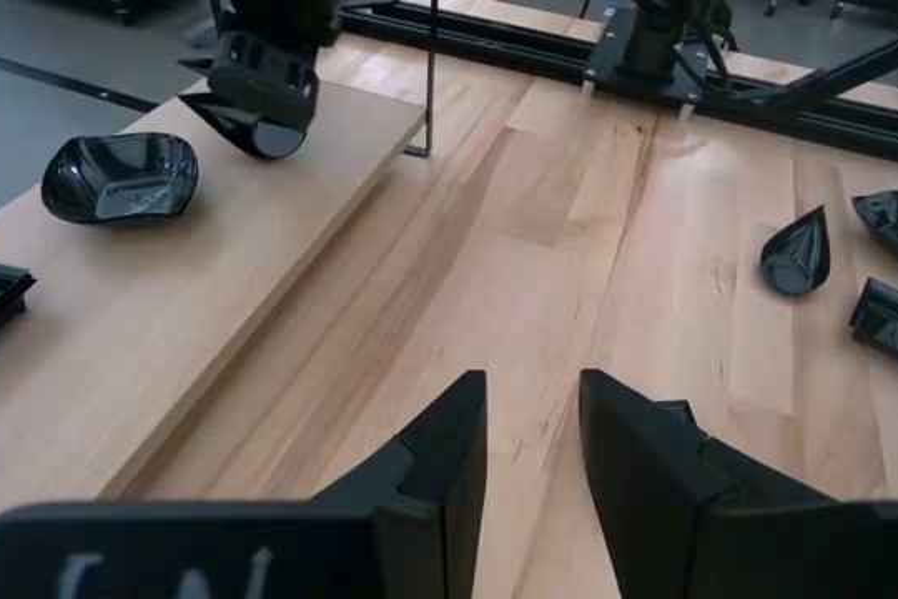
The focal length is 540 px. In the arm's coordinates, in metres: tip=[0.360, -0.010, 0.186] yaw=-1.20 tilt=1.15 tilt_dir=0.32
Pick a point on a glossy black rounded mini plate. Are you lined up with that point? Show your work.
Glossy black rounded mini plate: at (120, 177)
Going straight down, the gripper lands: below the picture
Error right in the picture ≈ -0.232 m
Error up in the picture ≈ 0.230 m
Picture right, in the arm's axes = (cos(yaw), sin(yaw)) = (cos(-1.20), sin(-1.20)) = (0.362, -0.932)
Picture up, in the arm's axes = (-sin(yaw), cos(yaw)) = (0.932, 0.362)
Move = error right × picture right + error up × picture up = -0.232 × (0.362, -0.932) + 0.230 × (0.932, 0.362) = (0.130, 0.299) m
New position = tip + move = (0.360, -0.010) + (0.130, 0.299) = (0.490, 0.289) m
Distance to move = √(0.130² + 0.299²) = 0.326 m
Lined up (within 0.02 m)? 0.326 ≥ 0.02, so no
